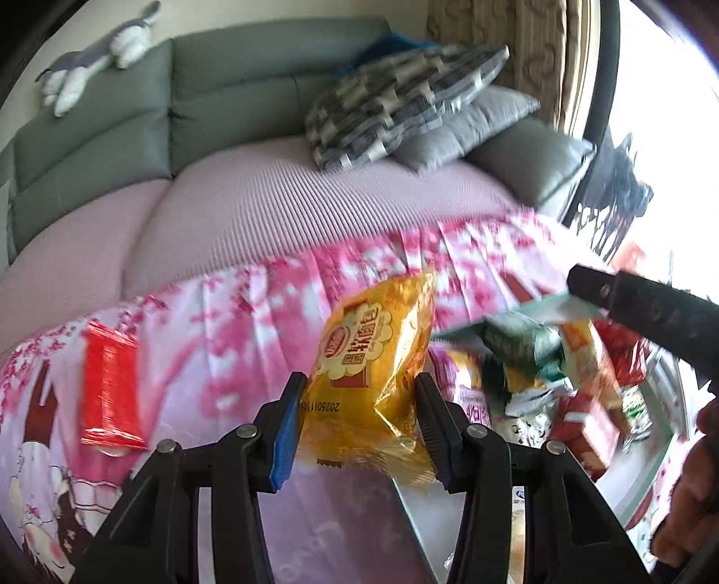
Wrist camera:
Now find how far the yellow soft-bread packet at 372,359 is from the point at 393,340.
0.012 metres.
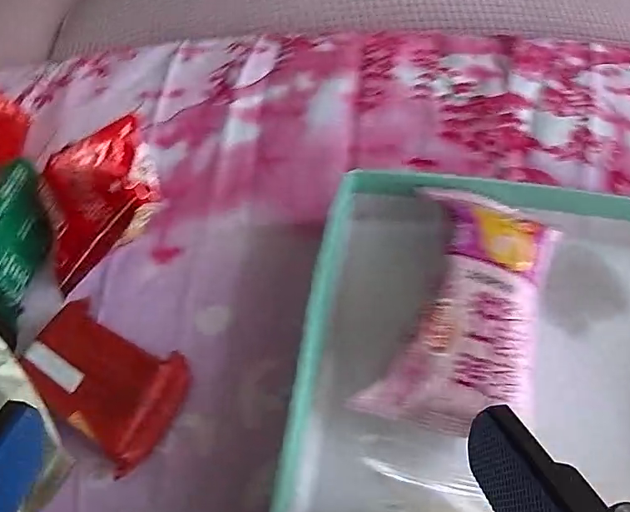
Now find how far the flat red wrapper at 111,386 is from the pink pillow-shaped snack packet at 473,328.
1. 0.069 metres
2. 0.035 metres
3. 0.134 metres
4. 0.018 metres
3
